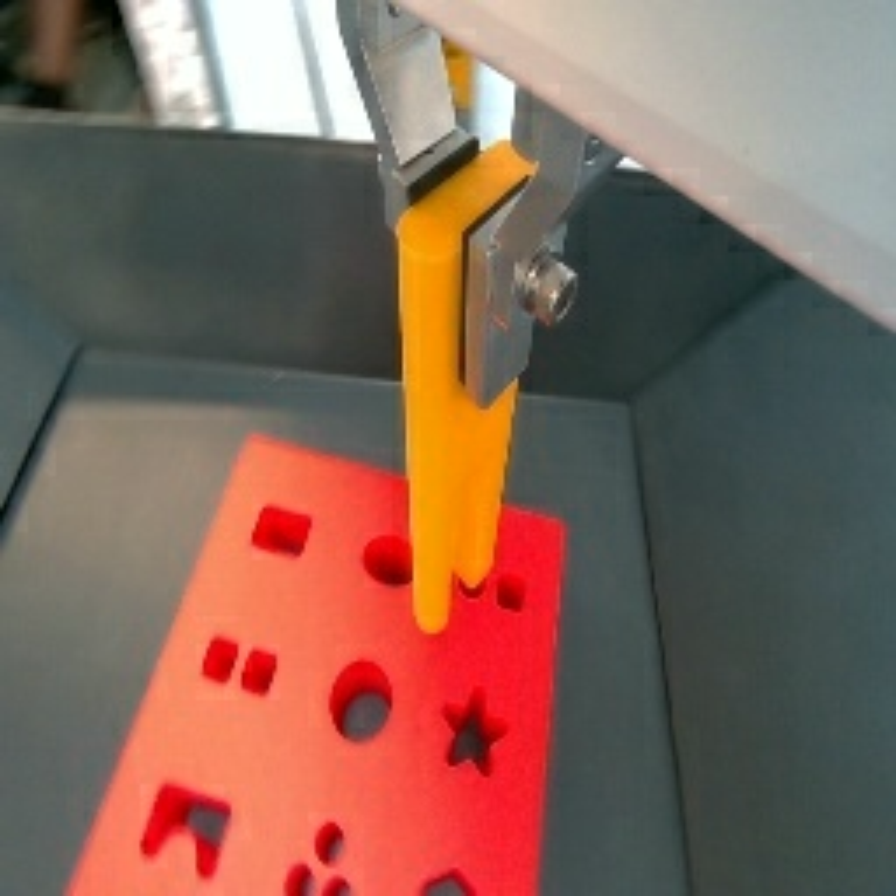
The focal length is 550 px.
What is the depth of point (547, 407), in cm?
47.4
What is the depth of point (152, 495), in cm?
42.4
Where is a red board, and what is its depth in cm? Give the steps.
Pixel: (295, 733)
Edges: (159, 666), (550, 697)
Apparent span = √((550 - 159)² + (697 - 666)²) = 392 px
Real span ≈ 23.0 cm
Depth = focal length · real span / apparent span = 550 · 23.0 / 392 = 32.3 cm
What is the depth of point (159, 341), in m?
0.474
